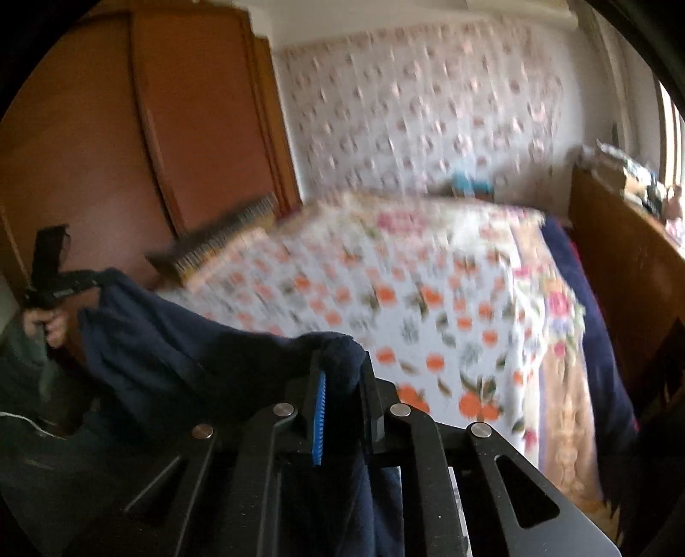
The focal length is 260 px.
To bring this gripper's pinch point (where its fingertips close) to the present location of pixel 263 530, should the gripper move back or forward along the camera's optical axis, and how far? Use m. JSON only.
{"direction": "back", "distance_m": 0.088}

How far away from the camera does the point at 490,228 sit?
870mm

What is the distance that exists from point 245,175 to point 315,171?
121.7 centimetres

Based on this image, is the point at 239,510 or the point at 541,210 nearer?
the point at 239,510

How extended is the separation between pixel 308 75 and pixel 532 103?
5.758 ft

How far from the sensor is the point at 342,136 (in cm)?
198.3

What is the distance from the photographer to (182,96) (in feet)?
2.45

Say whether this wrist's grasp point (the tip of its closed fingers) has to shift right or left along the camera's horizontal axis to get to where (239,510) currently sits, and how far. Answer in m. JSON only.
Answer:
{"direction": "left", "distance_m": 0.022}

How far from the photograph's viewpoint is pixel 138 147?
2.247 feet

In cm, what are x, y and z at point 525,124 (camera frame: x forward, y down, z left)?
(134.1, -128.3, -134.2)

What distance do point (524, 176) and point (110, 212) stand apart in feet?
7.87

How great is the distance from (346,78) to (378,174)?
869mm

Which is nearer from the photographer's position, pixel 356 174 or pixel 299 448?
pixel 299 448

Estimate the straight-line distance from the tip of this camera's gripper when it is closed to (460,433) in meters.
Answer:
0.07

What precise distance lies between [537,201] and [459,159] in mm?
677

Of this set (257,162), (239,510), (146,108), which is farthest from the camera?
(257,162)

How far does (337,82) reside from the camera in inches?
66.70

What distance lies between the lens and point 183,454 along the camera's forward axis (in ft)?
0.20

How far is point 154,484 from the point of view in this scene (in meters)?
0.05

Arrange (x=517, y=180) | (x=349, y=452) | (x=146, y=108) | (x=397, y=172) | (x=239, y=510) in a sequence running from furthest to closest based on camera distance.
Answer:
(x=397, y=172) > (x=517, y=180) > (x=146, y=108) > (x=349, y=452) > (x=239, y=510)

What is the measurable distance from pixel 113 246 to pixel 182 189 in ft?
1.18

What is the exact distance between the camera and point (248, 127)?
1.14 meters

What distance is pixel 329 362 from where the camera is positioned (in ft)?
0.36

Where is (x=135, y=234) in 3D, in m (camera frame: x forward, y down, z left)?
(0.775, -0.248, 0.715)

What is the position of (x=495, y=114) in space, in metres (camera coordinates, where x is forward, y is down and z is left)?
(1.406, -1.357, -1.126)

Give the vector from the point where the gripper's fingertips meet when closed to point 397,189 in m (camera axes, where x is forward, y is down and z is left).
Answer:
(1.930, -0.952, -0.479)

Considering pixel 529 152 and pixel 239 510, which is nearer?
pixel 239 510
